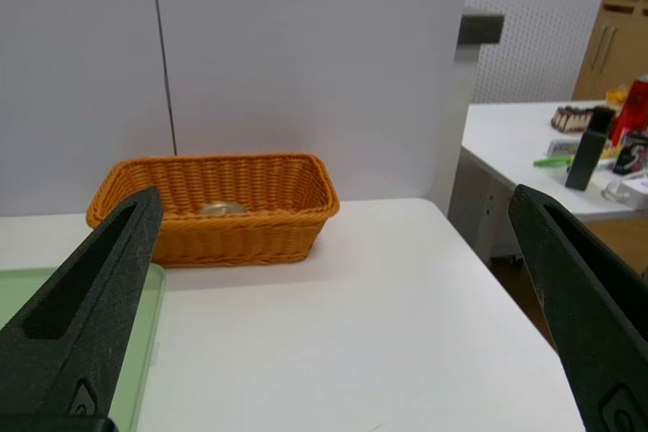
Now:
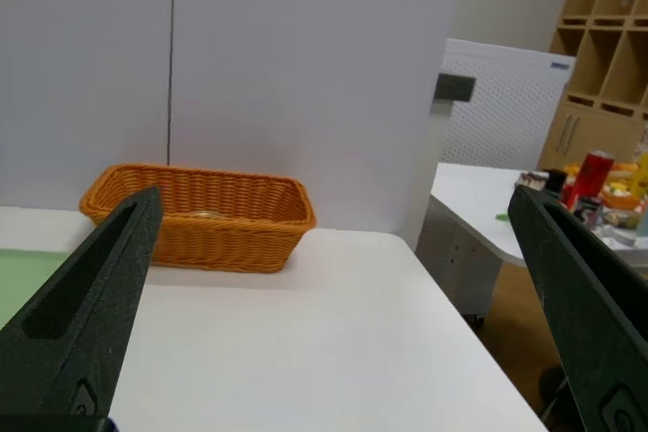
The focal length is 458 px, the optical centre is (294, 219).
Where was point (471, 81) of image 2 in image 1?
[500, 19]
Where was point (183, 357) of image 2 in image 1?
[211, 375]
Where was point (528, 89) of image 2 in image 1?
[561, 9]
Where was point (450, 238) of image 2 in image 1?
[483, 184]
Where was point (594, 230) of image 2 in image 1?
[647, 168]
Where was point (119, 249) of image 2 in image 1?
on the gripper
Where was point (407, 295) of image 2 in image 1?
[444, 272]
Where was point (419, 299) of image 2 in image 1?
[458, 275]
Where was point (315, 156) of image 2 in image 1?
[331, 126]
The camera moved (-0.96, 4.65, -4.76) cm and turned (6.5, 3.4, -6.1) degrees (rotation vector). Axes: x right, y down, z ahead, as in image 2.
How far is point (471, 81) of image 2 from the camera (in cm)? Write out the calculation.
Same point in image 1: (500, 19)
Lens distortion: small
Without the rotation = (500, 19) rotated by (-6.5, -3.4, 6.1) degrees = (477, 102)
Shift in y = 102 - 81 = 21 px
Pixels from centre = 102 - 219 = -117 px
Depth = (focal length · move down - pixels from centre · move ahead) / shift = (458 · 4.65 - (-117) · (-4.76)) / 21 = (2129.7 - 556.92) / 21 = 1572.78 / 21 = 74.9 cm
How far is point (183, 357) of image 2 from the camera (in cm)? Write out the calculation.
Same point in image 1: (211, 375)
Lens distortion: small
Without the rotation = (211, 375) rotated by (-6.5, -3.4, 6.1) degrees = (158, 426)
Shift in y = 426 - 357 = 69 px
Pixels from centre = 426 - 219 = 207 px
Depth = (focal length · move down - pixels from centre · move ahead) / shift = (458 · 4.65 - 207 · (-4.76)) / 69 = (2129.7 - (-985.32)) / 69 = 3115.02 / 69 = 45.1 cm
